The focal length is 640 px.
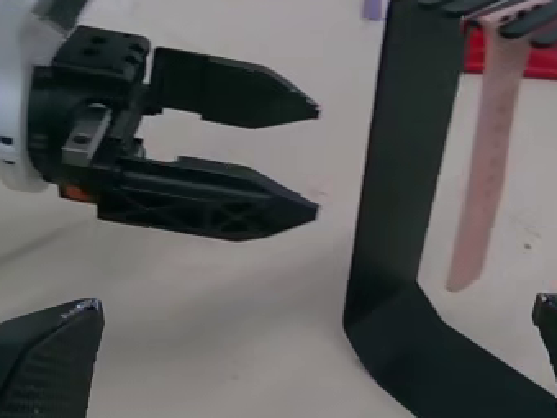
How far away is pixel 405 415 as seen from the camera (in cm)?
28.0

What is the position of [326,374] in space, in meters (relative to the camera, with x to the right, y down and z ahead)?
(0.022, 0.077, 0.299)

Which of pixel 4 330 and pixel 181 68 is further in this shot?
pixel 181 68

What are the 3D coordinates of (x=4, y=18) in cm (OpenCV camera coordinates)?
(-9.4, -6.5, 22.1)

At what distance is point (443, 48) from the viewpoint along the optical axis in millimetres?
220

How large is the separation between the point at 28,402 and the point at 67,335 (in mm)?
15

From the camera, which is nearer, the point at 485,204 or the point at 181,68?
the point at 485,204

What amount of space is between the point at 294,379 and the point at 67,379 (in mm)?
223

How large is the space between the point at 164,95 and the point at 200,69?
0.02 metres

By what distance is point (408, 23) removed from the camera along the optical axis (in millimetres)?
213

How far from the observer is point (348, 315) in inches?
11.89

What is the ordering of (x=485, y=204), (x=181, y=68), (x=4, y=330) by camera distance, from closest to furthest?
(x=4, y=330) → (x=485, y=204) → (x=181, y=68)

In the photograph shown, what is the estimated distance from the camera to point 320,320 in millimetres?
326

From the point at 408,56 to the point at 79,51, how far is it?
0.13 metres

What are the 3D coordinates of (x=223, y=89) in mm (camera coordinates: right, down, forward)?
(-25, -54, 297)

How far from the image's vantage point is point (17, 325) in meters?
0.08

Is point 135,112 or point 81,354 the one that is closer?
point 81,354

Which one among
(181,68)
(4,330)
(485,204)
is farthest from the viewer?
(181,68)

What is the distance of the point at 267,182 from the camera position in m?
0.24

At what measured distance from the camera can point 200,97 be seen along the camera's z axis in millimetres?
298

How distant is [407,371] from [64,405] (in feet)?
0.77

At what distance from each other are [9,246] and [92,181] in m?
0.16

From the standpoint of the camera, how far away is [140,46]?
271mm
